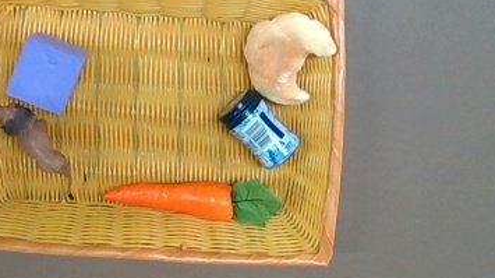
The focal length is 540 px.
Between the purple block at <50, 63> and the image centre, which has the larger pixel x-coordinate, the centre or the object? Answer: The centre
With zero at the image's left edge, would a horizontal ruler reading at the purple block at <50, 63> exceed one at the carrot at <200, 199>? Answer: No
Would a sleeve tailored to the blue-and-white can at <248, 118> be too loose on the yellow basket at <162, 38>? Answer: No
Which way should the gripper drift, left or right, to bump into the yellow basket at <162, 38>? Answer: Left
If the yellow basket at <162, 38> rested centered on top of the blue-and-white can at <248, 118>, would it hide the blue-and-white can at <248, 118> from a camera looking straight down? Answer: Yes
